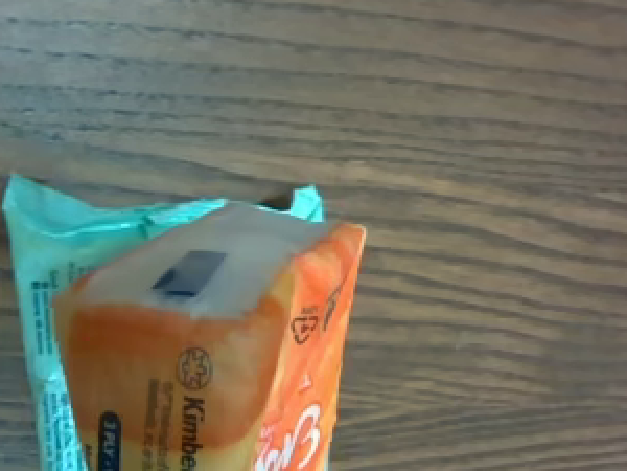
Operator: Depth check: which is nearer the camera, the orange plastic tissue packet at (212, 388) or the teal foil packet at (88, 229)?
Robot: the orange plastic tissue packet
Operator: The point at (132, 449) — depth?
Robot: 6.4 cm
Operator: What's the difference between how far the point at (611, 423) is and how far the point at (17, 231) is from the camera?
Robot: 11.5 cm
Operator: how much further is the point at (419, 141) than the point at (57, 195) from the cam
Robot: 6.8 cm
